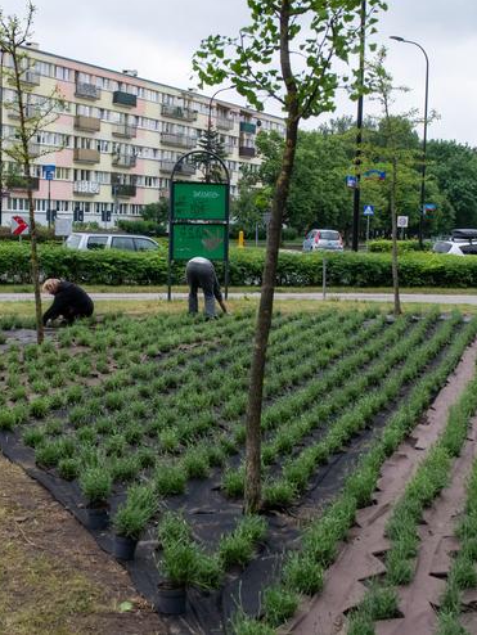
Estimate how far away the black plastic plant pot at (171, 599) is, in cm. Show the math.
Endpoints: (171, 583), (171, 616)
Real span ~ 15.2 cm
Apparent span = 616 - 583 = 33 px
Focal length ~ 860 px
Depth = focal length * real span / apparent span = 860 * 15.2 / 33 = 396.1 cm
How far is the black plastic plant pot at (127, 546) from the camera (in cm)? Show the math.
Endpoints: (124, 533), (124, 563)
Real span ~ 15.2 cm
Apparent span = 563 - 533 = 30 px
Depth = focal length * real span / apparent span = 860 * 15.2 / 30 = 435.7 cm
